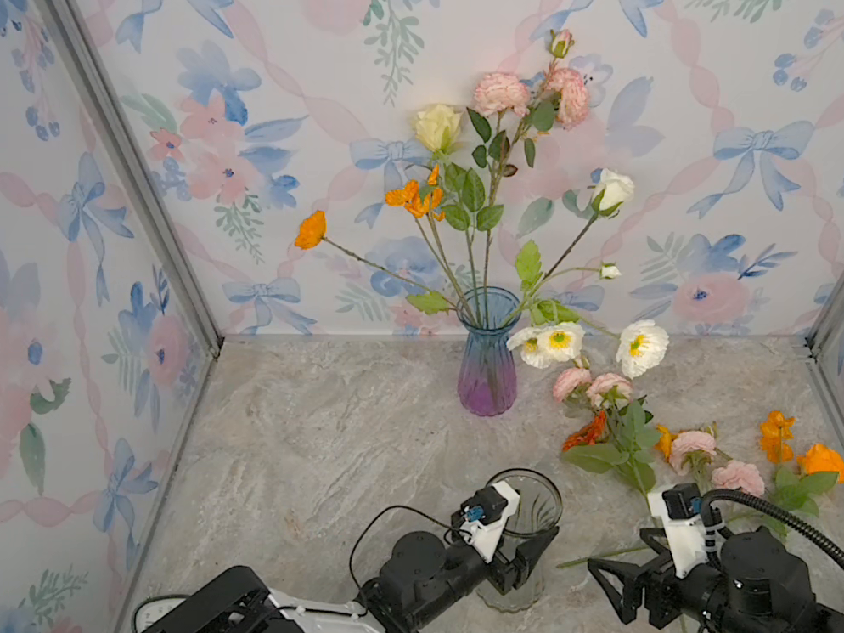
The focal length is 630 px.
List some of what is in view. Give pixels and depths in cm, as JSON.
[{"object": "white rose bud stem", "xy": [612, 189], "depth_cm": 83.6}, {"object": "small white flower spray", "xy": [557, 331], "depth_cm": 68.4}, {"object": "yellow rose stem", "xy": [438, 128], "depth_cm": 89.2}, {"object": "blue purple glass vase", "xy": [488, 370], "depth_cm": 105.1}, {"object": "pink rose stem", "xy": [504, 110], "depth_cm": 85.4}]
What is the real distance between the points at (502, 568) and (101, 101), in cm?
83.0
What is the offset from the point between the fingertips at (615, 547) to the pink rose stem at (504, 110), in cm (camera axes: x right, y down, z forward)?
-12.8, -56.7, 9.8
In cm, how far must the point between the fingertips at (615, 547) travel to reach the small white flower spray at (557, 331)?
27.1
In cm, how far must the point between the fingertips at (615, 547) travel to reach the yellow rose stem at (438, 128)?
61.5
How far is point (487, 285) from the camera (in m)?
0.990
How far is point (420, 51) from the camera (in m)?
0.871
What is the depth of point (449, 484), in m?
1.028
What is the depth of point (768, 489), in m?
1.001
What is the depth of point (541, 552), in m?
0.784
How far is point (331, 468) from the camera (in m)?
1.049
